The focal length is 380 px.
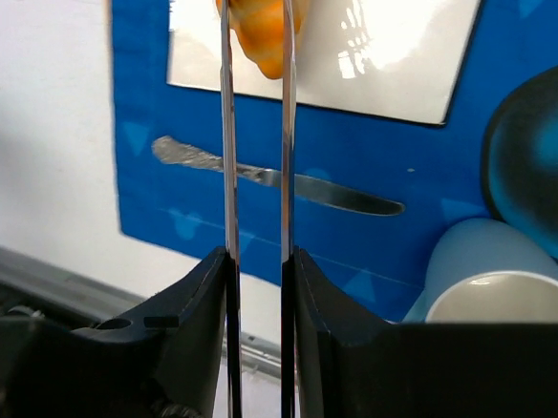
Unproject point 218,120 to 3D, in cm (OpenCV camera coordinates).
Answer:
(-5.2, -7.5, 32.0)

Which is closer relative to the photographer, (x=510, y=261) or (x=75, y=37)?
(x=510, y=261)

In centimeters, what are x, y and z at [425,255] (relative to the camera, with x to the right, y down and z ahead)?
(11.9, 3.8, 30.4)

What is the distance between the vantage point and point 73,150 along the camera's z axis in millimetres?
390

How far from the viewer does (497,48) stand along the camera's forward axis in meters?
0.240

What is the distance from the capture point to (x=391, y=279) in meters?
0.320

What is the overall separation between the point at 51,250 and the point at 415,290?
1.391ft

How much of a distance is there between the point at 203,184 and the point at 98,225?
15.3cm

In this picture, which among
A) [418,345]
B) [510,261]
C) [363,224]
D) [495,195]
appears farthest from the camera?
[363,224]

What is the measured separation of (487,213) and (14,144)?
477 millimetres

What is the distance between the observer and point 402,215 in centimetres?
29.8

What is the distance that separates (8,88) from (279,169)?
1.006 ft

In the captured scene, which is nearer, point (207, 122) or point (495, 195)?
point (495, 195)

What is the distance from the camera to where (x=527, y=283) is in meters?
0.246

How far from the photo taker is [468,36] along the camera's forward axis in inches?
9.12

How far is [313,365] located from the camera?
0.067 meters

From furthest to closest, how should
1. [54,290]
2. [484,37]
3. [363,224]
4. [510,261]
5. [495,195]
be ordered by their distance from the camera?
[54,290], [363,224], [495,195], [484,37], [510,261]

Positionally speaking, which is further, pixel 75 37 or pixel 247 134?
pixel 75 37

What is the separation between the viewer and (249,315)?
391mm

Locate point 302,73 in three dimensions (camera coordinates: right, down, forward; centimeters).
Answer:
(1.7, -9.8, 27.3)

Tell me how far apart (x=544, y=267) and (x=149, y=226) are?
1.106ft

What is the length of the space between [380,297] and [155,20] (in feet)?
0.991

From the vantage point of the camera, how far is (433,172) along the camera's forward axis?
0.915 ft
